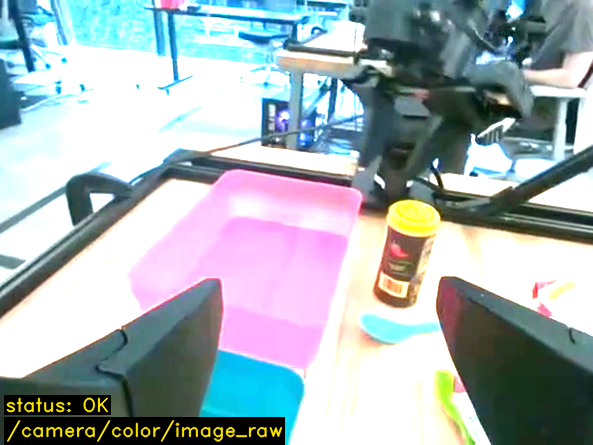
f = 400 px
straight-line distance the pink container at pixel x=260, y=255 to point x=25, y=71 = 430.5 cm
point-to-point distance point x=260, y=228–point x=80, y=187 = 26.2 cm
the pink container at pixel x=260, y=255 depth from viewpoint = 50.3 cm
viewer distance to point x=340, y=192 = 53.3 cm
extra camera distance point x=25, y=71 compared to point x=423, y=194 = 310.6 cm
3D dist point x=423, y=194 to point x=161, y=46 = 457.4 cm
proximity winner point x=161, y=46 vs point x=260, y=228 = Point x=260, y=228
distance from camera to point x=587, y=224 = 58.4 cm
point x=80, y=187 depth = 56.7 cm
